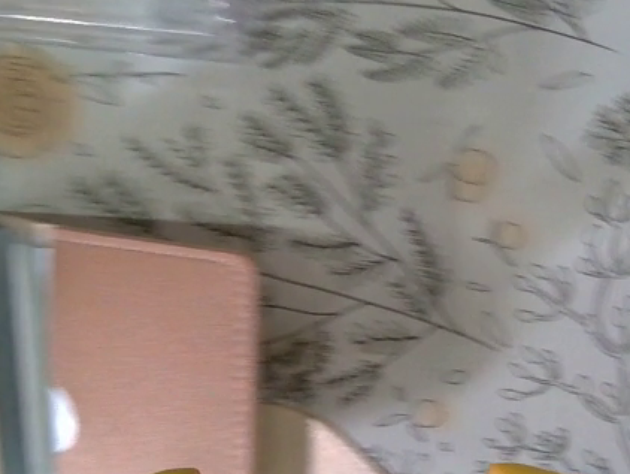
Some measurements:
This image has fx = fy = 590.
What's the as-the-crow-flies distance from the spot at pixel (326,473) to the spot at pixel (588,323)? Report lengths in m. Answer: About 0.080 m
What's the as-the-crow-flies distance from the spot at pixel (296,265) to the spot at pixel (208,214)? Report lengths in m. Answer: About 0.027 m
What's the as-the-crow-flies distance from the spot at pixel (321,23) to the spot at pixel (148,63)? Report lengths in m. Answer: About 0.045 m
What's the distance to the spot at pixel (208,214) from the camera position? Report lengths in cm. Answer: About 15.8 cm
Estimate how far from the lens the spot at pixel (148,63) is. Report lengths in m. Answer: About 0.153 m
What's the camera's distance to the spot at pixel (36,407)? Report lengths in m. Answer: About 0.160 m
